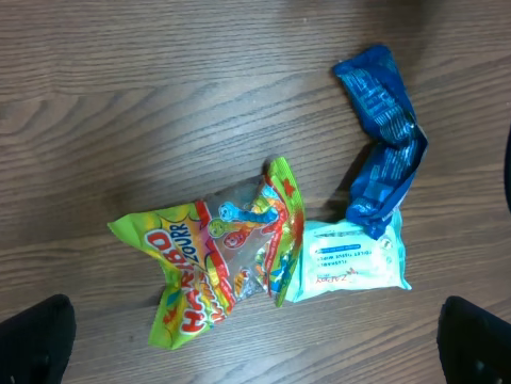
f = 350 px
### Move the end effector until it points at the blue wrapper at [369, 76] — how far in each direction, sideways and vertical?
right 4.3 inches and up 1.1 inches

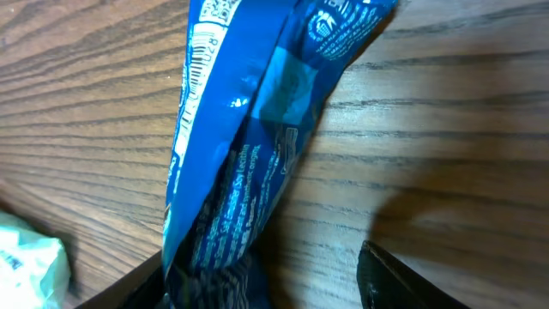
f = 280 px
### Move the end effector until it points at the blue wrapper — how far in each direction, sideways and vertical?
right 0.0 inches and up 2.6 inches

